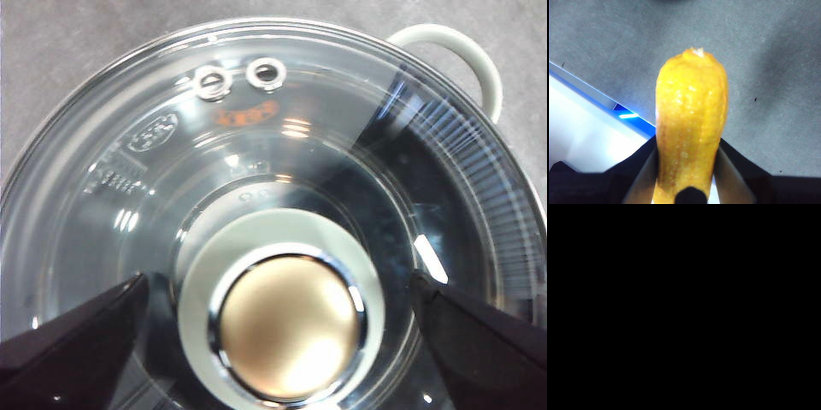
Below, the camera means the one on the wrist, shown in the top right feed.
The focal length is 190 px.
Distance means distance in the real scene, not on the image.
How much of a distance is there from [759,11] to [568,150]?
42.1 cm

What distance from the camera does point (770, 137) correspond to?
31.9 centimetres

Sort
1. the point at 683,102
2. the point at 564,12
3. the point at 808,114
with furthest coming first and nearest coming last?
1. the point at 564,12
2. the point at 808,114
3. the point at 683,102

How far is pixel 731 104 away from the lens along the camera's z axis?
0.323m

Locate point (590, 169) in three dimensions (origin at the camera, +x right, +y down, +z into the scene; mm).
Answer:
(-185, 130, 365)

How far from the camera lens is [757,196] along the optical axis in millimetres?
68

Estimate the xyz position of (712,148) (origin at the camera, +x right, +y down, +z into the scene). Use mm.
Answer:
(13, 25, 102)

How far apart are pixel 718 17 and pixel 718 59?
6.7 cm

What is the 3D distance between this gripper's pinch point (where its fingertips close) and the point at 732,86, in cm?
21.8

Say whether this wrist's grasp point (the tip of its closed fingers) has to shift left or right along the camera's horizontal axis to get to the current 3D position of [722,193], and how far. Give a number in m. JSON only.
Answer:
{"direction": "right", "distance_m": 0.017}

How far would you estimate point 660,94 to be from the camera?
0.094m

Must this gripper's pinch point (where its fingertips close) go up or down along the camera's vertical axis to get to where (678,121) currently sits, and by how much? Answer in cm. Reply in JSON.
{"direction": "up", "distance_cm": 2.0}

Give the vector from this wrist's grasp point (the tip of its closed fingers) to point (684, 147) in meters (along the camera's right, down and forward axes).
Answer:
(-0.003, -0.007, -0.028)

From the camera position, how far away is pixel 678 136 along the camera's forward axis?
9.4cm

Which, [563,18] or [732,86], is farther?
[563,18]

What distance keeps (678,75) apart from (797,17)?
0.297 metres

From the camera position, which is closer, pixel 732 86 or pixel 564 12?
pixel 732 86

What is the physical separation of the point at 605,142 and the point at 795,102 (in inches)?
13.30

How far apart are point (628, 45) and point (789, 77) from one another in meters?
0.275

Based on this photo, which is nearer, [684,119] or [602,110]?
[684,119]

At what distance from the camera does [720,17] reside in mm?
315

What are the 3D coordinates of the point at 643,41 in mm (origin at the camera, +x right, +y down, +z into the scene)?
(-79, -105, 334)

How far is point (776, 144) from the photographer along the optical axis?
1.046ft

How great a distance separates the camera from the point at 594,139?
36.0cm

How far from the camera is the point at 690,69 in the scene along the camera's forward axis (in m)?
0.092

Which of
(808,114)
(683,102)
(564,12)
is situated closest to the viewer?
(683,102)

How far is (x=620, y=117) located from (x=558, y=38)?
18.5cm
